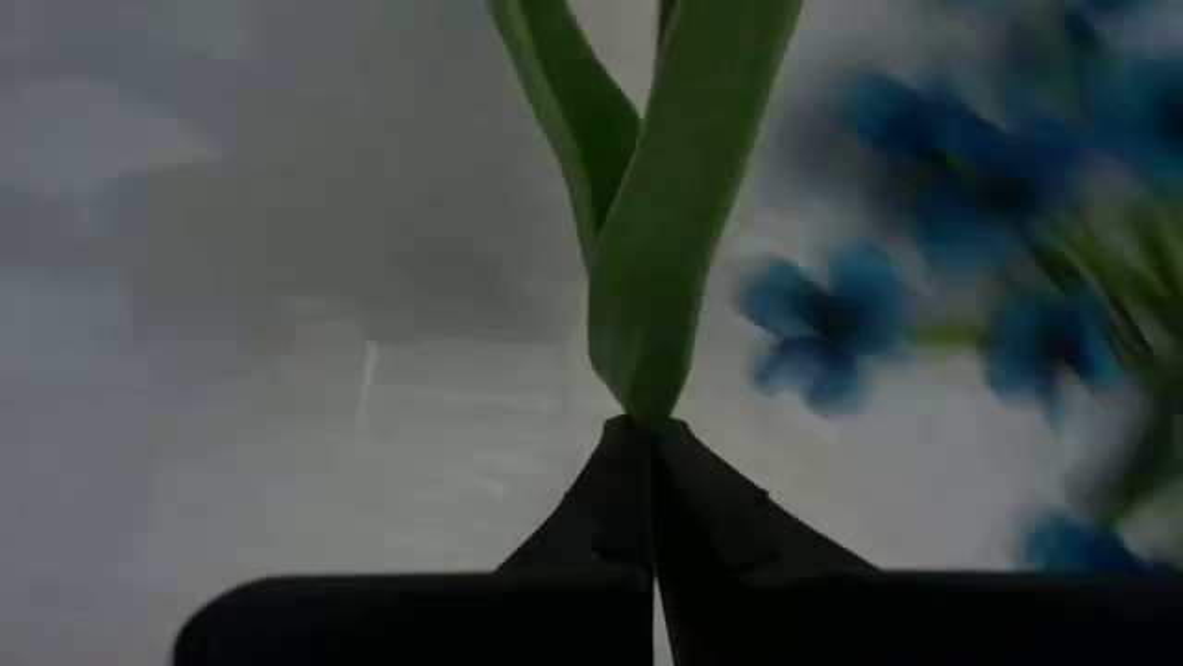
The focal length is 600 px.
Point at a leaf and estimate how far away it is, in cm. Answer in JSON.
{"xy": [725, 36], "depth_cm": 8.8}
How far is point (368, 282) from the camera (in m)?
0.116
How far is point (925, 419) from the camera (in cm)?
18.5
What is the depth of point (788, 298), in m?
0.149
